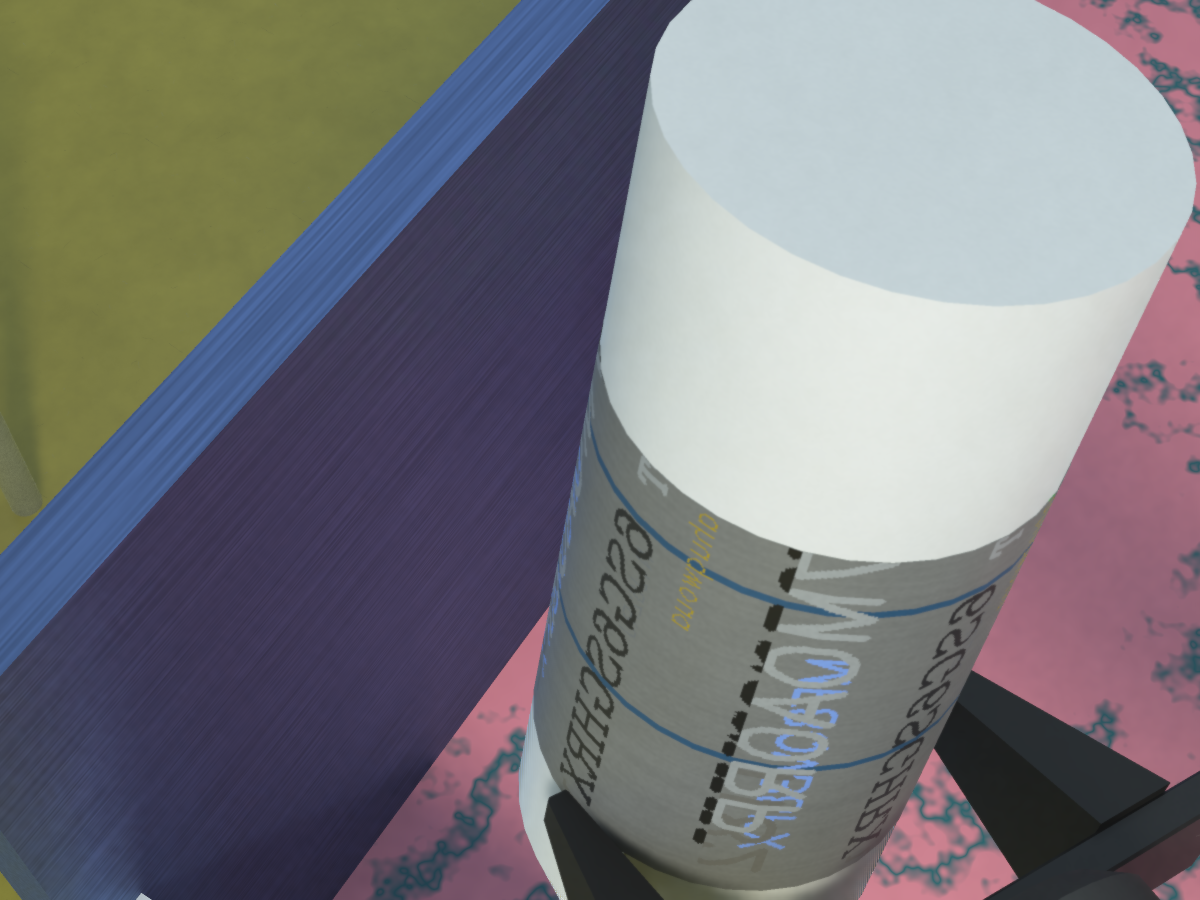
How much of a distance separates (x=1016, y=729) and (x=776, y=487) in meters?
0.10

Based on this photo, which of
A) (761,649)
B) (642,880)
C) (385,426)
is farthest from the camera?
(385,426)

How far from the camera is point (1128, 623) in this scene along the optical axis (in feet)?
2.26

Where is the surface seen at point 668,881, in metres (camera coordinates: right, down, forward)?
(0.010, 0.062, 0.265)

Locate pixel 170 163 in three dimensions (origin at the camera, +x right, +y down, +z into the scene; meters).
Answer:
(-0.433, -0.289, 1.857)

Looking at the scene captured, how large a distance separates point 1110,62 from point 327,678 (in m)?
0.37

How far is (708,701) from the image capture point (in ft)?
0.76

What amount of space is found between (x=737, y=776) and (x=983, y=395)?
75mm

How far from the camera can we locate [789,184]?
188 millimetres

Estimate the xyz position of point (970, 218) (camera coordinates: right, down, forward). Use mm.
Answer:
(38, -24, 188)

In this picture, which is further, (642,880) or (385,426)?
(385,426)

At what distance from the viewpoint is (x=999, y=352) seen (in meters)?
0.18

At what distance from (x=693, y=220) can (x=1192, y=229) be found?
65.7 centimetres

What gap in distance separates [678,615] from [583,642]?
25 millimetres

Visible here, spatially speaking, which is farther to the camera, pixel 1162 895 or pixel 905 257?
pixel 1162 895

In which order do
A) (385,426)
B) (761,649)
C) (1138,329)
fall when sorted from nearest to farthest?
(761,649)
(385,426)
(1138,329)

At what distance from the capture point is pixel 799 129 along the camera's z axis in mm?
195

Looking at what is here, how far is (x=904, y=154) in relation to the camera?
0.19 meters

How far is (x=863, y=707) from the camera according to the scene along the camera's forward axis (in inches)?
9.10

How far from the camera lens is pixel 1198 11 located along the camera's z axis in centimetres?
86.8

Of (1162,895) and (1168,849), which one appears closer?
(1168,849)

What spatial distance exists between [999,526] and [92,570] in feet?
0.79

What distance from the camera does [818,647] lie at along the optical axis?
0.723ft
